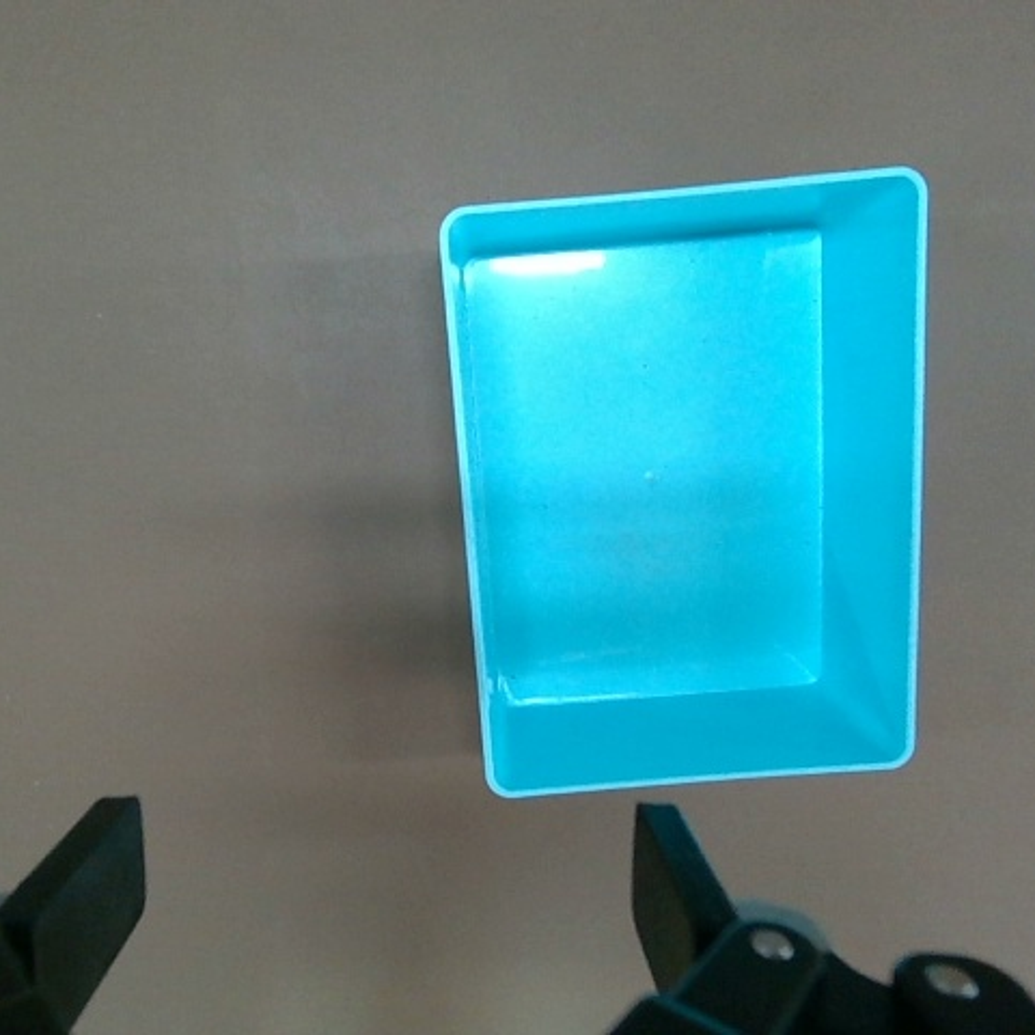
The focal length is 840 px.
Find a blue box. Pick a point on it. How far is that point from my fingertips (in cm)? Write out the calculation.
Where the fingertips would meet: pixel (396, 824), depth: about 16.4 cm
Blue box: pixel (684, 755), depth: about 48.5 cm
Forward = object depth - fingertip depth = 48.5 - 16.4 = 32.1 cm
Right of the fingertips: about 14.6 cm
Down from the fingertips: about 7.7 cm
Total distance = sqrt(forward^2 + right^2 + down^2) = sqrt(32.1^2 + 14.6^2 + 7.7^2) = 36.1 cm
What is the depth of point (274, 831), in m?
0.58
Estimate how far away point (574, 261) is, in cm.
51.2
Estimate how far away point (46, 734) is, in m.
0.57
